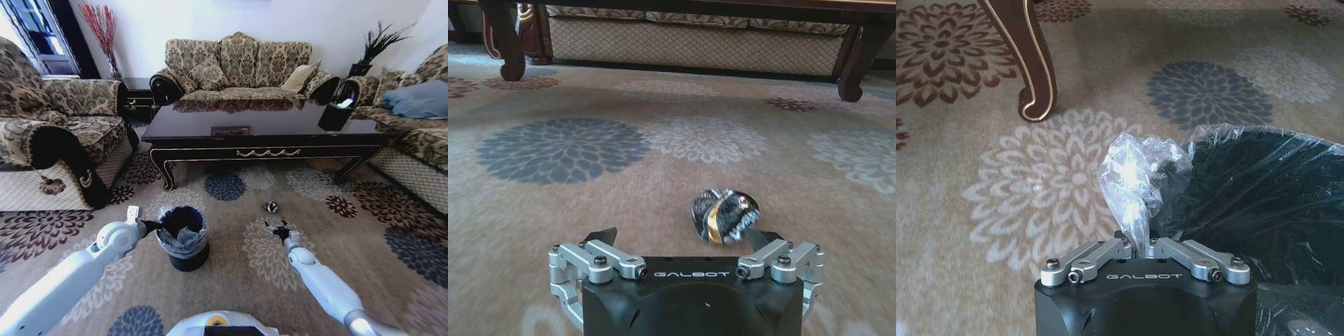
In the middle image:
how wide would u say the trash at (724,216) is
3.6in.

